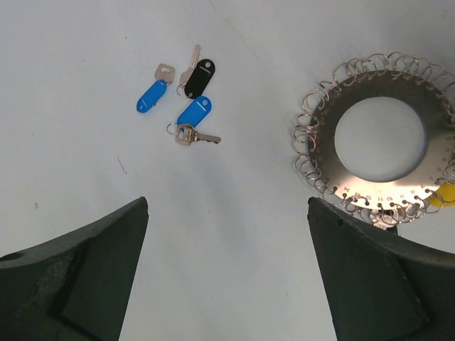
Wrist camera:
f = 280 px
After releasing the black-tagged key at (196, 84), which way in the camera image should the wrist move to get to the yellow-tagged key at (444, 188), right or left?
Answer:
right
To check whether a tray fits between them, you run a ruler from the blue-tagged key at (200, 108) toward the yellow-tagged key at (444, 188). Which way in the picture does it point, left or right?
Answer:
right
Pulling a blind down over this picture from the top, which disappears first: the blue-tagged key at (200, 108) or the yellow-tagged key at (444, 188)?
Answer:
the blue-tagged key
